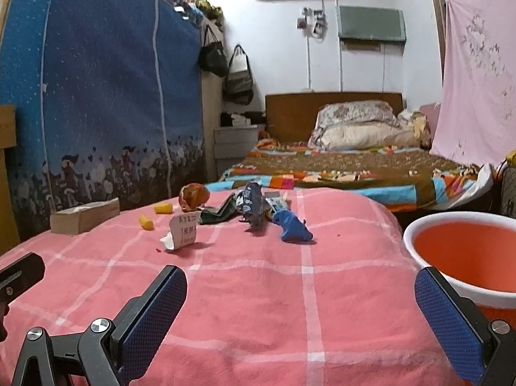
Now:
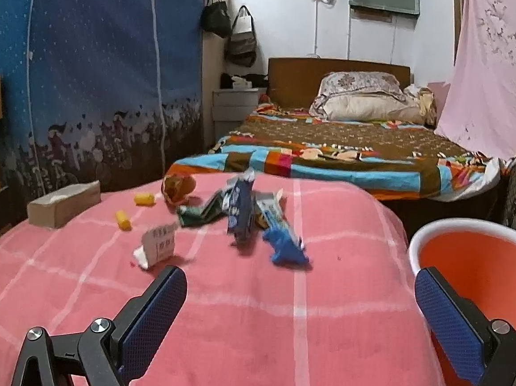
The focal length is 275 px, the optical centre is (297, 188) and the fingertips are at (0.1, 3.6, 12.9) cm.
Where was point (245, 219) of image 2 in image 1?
[256, 209]
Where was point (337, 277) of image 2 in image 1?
[338, 247]
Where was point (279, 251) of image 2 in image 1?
[287, 229]
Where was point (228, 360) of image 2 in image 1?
[246, 304]
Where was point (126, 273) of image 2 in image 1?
[154, 256]
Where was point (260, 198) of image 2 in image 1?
[268, 196]
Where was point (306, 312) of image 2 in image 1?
[312, 269]
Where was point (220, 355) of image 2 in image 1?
[240, 301]
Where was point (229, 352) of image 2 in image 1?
[247, 299]
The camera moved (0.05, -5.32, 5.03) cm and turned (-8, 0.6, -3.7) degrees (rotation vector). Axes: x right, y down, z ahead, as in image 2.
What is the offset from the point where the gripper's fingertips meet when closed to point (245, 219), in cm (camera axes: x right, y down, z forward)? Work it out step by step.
Match in image 1: (256, 209)
Lens distortion: small
With the camera's turn undone = (256, 209) rotated by (8, -0.6, 3.7) degrees = (253, 168)
Disparity in y = 168 − 219 = -51 px
Pixels from centre = 168 − 188 = -20 px
Depth = (focal length × move down − pixels from centre × move ahead) / disparity = (275 × (-5.32) − (-20) × 5.03) / (-51) = (-1463 − (-100.6)) / (-51) = -1362.4 / (-51) = 26.7 cm
Right of the camera = (x − centre x) × depth / focal length = (245 − 297) × 26.7 / 275 = -5.0 cm
Down from the camera = (y − centre y) × depth / focal length = (219 − 188) × 26.7 / 275 = 3.0 cm
From the fingertips = (right, down, depth) − fingertips = (-5.0, 3.0, 26.7) − (0.1, 3.6, 12.9) = (-5.1, -0.6, 13.8) cm
Would the fingertips close on that exact spot? no
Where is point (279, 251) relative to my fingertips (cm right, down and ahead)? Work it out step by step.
Match in image 1: (287, 229)
Lens distortion: small
With the camera's turn undone = (287, 229) rotated by (8, -0.6, 3.7) degrees = (283, 190)
Disparity in y = 190 − 251 = -61 px
Pixels from centre = 190 − 188 = 2 px
Depth = (focal length × move down − pixels from centre × move ahead) / disparity = (275 × (-5.32) − 2 × 5.03) / (-61) = (-1463 − 10.06) / (-61) = -1473.06 / (-61) = 24.1 cm
Right of the camera = (x − centre x) × depth / focal length = (279 − 297) × 24.1 / 275 = -1.6 cm
Down from the camera = (y − centre y) × depth / focal length = (251 − 188) × 24.1 / 275 = 5.5 cm
From the fingertips = (right, down, depth) − fingertips = (-1.6, 5.5, 24.1) − (0.1, 3.6, 12.9) = (-1.7, 1.9, 11.2) cm
Would the fingertips close on that exact spot? no
